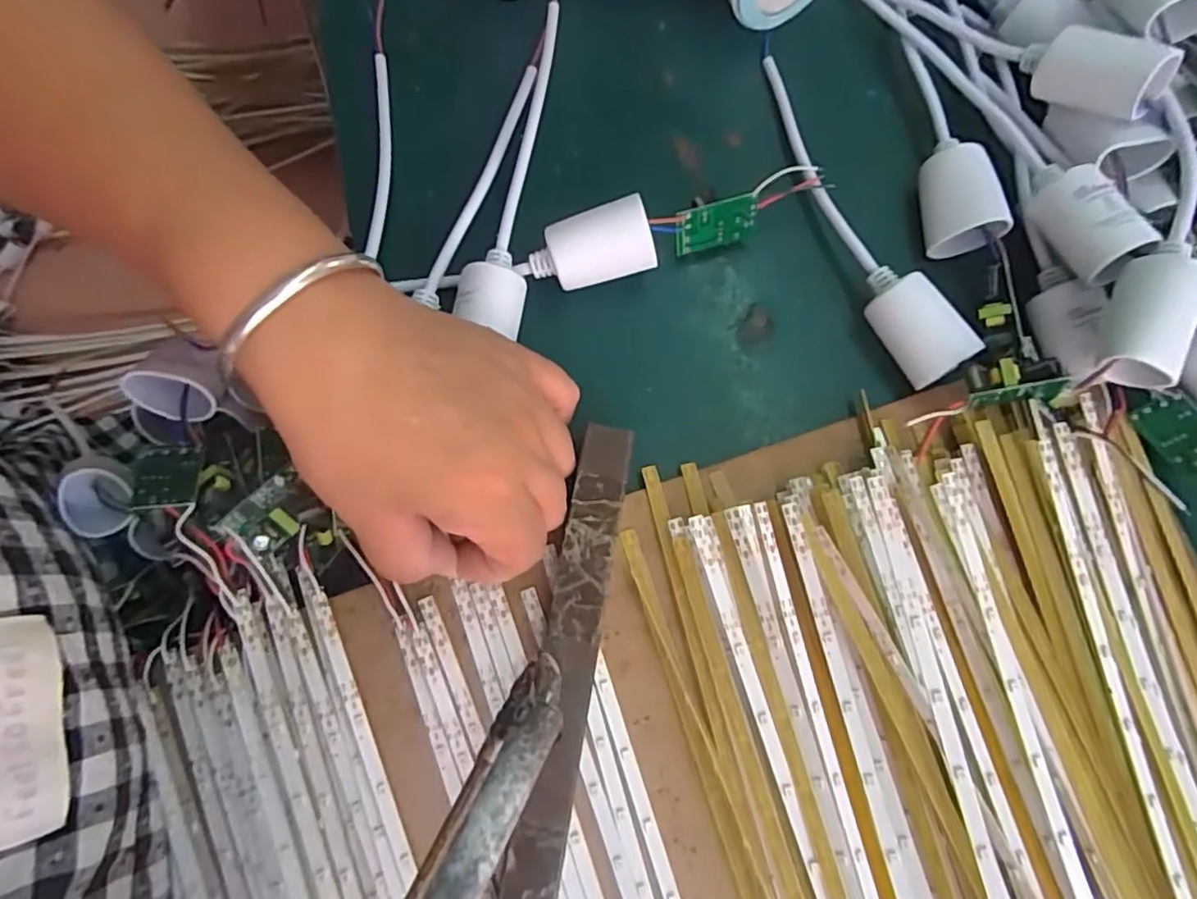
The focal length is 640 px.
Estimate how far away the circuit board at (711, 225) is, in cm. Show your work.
Edge pixels: (675, 234), (756, 214)
True span ≈ 3.8 cm
Span in the image = √((756 - 675)² + (234 - 214)²) = 83 px
Distance from the camera = focal length × true span / span in the image = 640 × 3.8 / 83 = 29.3 cm
